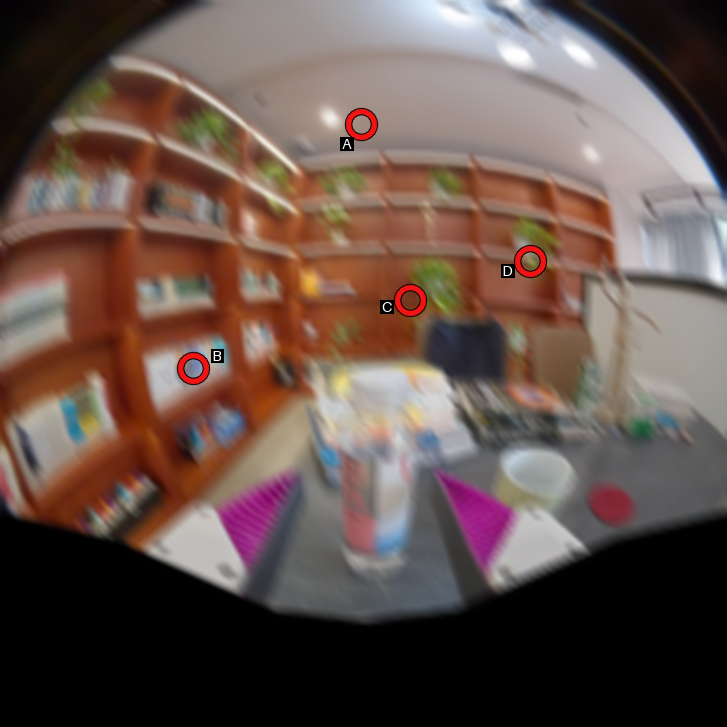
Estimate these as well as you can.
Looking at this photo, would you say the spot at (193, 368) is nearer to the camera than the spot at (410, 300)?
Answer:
yep
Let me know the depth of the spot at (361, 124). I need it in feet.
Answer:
The spot at (361, 124) sits about 6.0 feet away.
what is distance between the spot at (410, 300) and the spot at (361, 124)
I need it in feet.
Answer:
Around 5.7 feet.
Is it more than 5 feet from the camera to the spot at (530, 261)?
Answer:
yep
